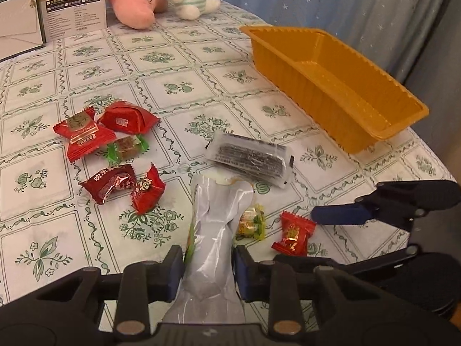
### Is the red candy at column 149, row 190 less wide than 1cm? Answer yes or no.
No

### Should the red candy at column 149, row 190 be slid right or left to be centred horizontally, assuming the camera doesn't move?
right

